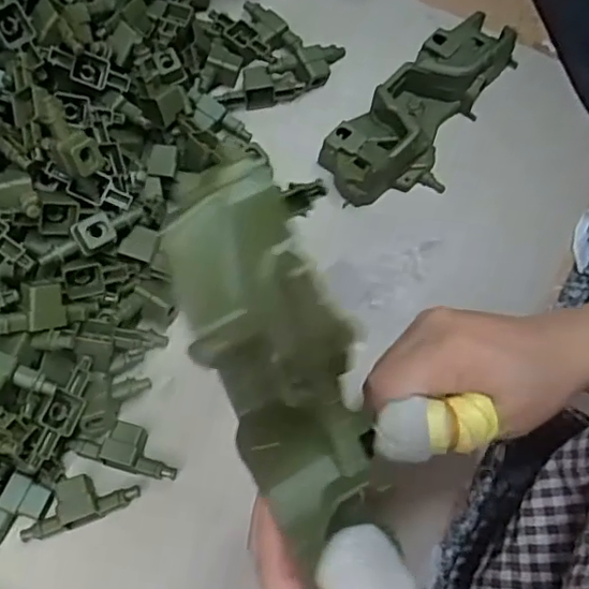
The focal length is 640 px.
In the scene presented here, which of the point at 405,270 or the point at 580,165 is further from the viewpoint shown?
the point at 580,165

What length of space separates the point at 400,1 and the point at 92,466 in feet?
1.405

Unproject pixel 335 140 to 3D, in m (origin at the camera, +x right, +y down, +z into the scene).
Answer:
(0.028, -0.108, 0.450)

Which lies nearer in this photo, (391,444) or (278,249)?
(278,249)

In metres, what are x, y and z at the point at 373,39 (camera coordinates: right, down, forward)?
(0.062, -0.201, 0.511)

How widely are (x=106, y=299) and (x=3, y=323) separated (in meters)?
0.066

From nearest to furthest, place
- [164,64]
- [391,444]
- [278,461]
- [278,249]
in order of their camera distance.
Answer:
[278,249]
[278,461]
[391,444]
[164,64]

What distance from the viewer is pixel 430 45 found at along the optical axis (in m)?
0.485

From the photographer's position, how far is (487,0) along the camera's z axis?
0.543 metres

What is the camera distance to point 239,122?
466 millimetres

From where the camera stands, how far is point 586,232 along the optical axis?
0.463 m

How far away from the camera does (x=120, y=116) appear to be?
1.383ft

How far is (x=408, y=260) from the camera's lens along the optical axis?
0.444 meters

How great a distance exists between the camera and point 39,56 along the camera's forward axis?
394 millimetres

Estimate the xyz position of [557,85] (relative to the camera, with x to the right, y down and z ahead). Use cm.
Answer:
(20.2, -16.1, 50.9)

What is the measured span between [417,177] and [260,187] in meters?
0.295

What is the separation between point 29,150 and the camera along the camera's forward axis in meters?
0.371

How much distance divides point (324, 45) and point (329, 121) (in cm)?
6.4

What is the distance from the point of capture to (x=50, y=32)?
392 mm

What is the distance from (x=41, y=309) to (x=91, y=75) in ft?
0.567

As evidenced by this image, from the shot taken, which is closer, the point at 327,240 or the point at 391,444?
the point at 391,444

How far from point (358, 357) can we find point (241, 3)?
305 mm

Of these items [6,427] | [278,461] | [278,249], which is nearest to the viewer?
[278,249]
